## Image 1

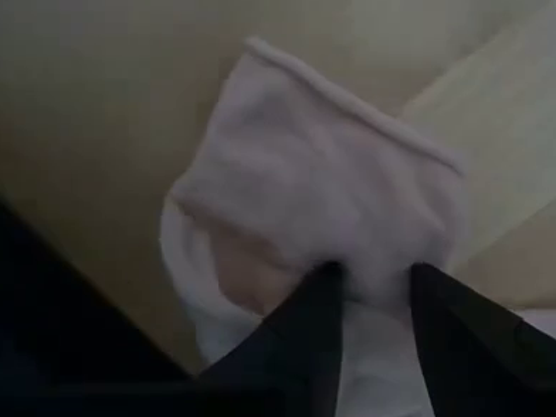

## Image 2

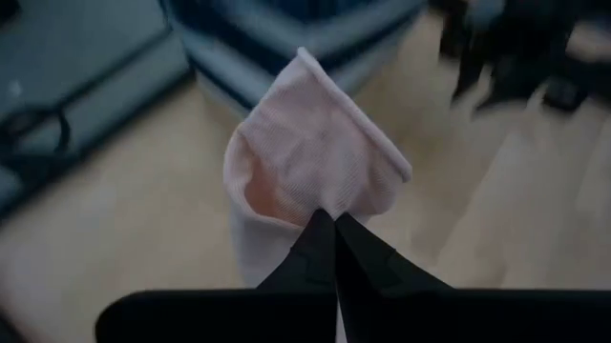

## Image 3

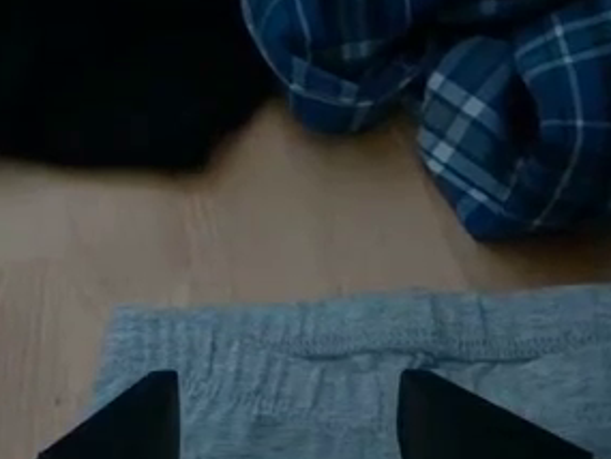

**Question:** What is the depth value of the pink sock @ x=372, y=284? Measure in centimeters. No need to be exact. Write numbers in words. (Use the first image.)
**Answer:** Eleven centimetres.

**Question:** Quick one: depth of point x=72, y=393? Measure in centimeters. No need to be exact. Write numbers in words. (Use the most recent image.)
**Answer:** Twenty centimetres.

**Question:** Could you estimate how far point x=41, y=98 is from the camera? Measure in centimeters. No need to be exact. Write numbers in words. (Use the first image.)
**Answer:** Ten centimetres.

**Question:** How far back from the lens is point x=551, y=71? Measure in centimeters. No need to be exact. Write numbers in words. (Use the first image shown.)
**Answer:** Nine centimetres.

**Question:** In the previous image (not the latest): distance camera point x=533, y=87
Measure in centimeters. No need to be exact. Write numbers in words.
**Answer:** Thirty-five centimetres.

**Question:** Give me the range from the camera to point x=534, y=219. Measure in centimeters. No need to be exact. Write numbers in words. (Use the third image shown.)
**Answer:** Twenty-two centimetres.

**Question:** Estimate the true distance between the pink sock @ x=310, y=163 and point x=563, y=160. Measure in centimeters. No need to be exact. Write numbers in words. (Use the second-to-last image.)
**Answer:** Fifty-seven centimetres.

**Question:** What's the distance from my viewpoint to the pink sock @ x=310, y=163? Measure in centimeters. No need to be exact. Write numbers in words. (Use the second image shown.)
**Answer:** Twelve centimetres.

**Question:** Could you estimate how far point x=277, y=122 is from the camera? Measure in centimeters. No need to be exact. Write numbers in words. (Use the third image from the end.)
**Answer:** Ten centimetres.

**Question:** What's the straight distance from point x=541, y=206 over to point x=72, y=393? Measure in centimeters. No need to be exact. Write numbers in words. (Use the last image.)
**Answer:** Fifteen centimetres.

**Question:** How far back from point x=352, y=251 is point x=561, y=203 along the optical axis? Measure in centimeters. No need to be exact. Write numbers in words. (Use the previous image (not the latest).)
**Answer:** Thirty-nine centimetres.

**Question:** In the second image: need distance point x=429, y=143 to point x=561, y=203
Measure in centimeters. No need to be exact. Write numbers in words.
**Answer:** Twenty-two centimetres.

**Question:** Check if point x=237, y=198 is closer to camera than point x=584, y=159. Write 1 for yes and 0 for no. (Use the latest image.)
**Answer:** 0

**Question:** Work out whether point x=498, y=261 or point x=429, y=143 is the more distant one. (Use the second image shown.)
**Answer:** Point x=429, y=143.

